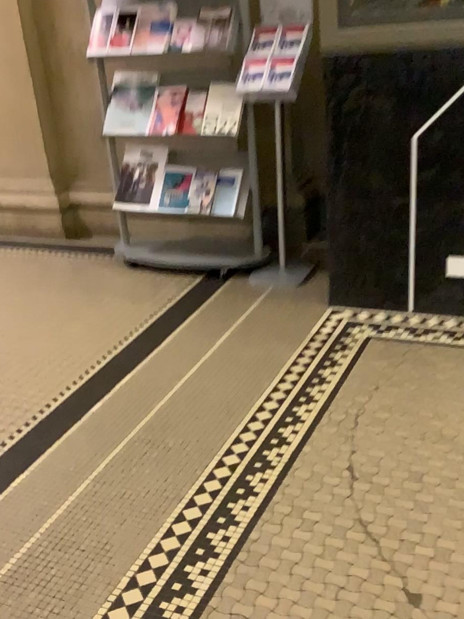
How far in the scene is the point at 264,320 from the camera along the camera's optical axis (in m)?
3.08

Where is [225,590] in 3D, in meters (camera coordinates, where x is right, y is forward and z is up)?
(-0.01, 1.79, -0.62)

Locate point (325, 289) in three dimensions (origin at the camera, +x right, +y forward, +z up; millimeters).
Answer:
(364, 3214, 76)

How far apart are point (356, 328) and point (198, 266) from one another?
38.0 inches

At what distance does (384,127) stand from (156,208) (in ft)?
3.75

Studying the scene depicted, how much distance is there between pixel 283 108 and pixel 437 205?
0.99 m

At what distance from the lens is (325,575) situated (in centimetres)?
181

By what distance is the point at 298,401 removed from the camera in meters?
2.51

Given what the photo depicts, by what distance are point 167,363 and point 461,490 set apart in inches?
44.7

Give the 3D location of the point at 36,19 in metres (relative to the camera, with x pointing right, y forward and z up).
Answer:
(-0.94, 3.93, 1.39)

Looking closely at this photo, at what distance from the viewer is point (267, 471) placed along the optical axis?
86.4 inches

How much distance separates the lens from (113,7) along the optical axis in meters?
3.34

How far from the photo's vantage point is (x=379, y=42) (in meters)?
2.68

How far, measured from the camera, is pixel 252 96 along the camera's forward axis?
317 centimetres

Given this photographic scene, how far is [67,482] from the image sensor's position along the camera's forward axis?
2.21 metres

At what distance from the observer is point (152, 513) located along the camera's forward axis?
6.77 ft
